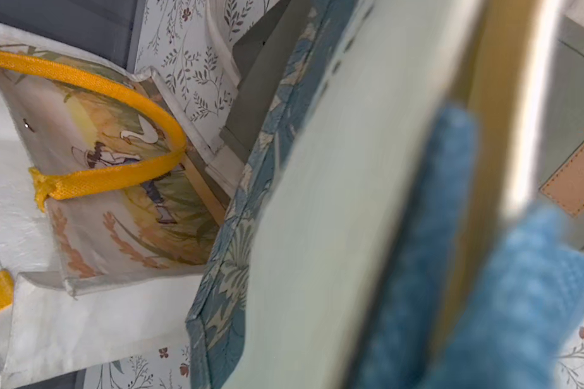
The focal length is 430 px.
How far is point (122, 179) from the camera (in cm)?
33.9
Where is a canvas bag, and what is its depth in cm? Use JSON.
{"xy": [79, 271], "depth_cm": 28.3}
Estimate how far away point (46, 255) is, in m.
0.391
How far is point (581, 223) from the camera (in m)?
0.290
